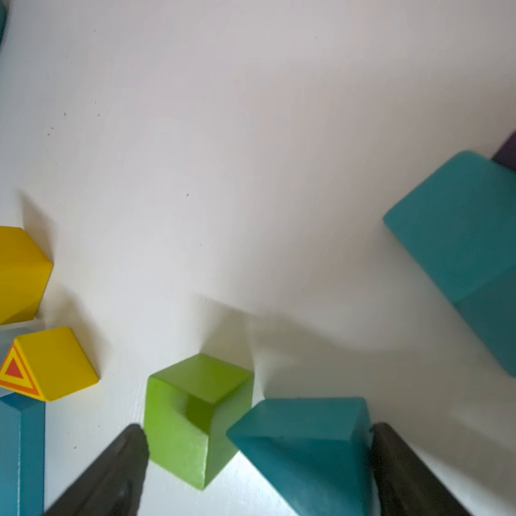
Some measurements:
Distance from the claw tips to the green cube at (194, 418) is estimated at two centimetres.
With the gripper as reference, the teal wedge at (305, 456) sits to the right.
